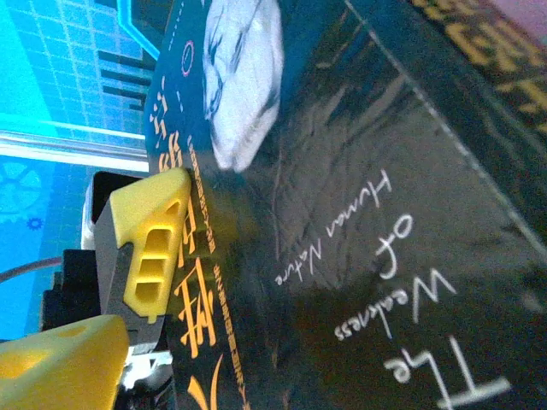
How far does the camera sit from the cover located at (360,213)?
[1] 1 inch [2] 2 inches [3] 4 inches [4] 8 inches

[2] 2 inches

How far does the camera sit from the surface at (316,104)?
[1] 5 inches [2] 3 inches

[2] 3 inches

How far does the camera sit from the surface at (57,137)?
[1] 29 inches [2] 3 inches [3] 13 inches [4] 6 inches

[1] 29 inches

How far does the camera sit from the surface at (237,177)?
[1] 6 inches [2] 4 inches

[2] 4 inches

